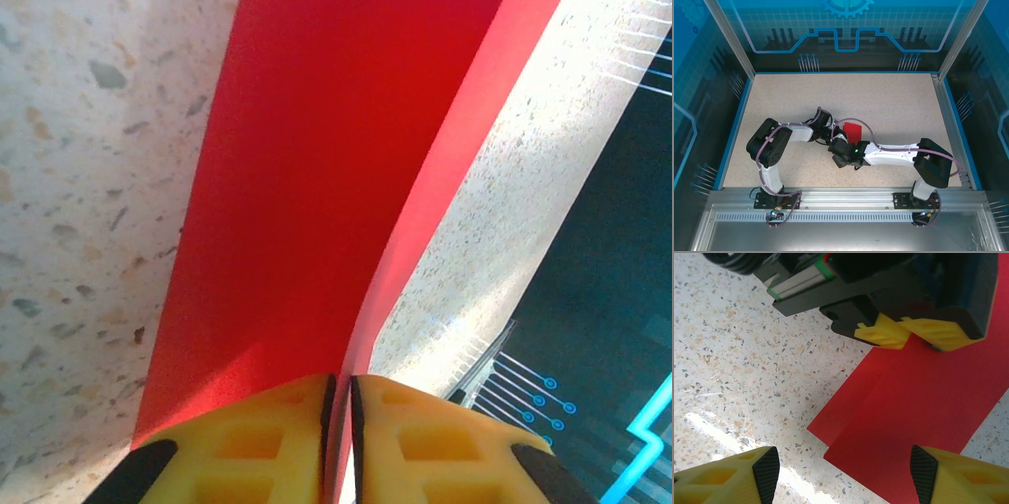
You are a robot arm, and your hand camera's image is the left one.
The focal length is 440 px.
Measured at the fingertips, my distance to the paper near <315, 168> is 5.2 cm.
